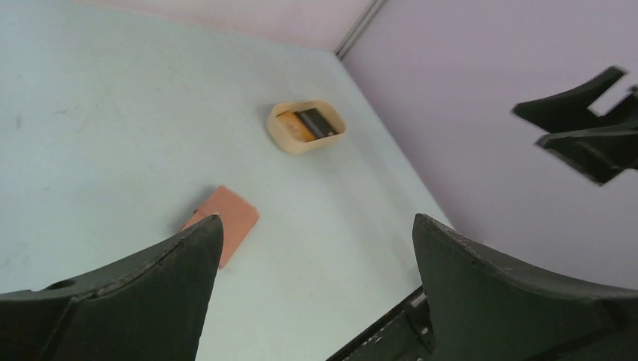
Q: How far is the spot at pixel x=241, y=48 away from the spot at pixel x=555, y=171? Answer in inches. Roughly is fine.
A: 30 in
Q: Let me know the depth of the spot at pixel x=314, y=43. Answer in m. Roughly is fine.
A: 0.97 m
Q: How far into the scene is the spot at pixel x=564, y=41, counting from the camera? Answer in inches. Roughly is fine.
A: 27 in
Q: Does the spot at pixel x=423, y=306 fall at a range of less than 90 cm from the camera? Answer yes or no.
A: Yes
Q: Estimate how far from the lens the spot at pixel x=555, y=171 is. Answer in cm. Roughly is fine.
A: 73 cm
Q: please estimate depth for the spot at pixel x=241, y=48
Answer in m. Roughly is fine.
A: 0.75 m
